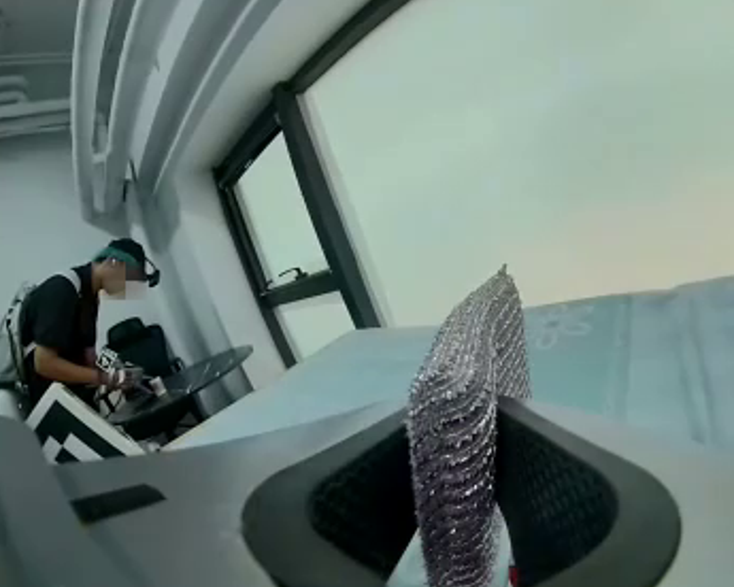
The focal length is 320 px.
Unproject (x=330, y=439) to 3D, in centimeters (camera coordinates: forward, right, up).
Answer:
(8.4, -1.0, -3.8)

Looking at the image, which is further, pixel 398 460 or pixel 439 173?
pixel 439 173

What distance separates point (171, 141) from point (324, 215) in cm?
126.9

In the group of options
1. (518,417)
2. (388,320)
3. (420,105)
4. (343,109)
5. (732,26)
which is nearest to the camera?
(518,417)

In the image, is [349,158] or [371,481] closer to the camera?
[371,481]

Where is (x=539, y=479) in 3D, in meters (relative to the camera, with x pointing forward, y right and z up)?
(0.071, 0.041, -0.050)

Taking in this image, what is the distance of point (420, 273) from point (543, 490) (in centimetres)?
118.4

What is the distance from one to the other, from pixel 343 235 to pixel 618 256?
1089 millimetres

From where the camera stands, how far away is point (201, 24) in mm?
1028

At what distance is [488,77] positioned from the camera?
758 millimetres

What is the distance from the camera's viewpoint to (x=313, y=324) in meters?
1.954

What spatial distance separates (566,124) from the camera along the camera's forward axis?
25.81 inches

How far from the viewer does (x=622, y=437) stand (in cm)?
5.9

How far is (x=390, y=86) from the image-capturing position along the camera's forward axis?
101.4cm

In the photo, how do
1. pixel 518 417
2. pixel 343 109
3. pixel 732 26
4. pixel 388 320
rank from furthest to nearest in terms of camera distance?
pixel 388 320
pixel 343 109
pixel 732 26
pixel 518 417

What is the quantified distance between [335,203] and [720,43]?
1462 millimetres

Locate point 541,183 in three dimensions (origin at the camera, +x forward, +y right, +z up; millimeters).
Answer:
(772, 482, 306)

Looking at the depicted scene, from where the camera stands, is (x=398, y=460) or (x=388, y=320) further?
(x=388, y=320)

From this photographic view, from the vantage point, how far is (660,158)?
0.517 meters

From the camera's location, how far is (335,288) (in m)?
1.639

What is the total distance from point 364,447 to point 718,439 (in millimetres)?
300

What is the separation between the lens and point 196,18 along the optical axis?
0.984m

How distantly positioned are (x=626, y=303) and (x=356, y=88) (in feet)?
3.924
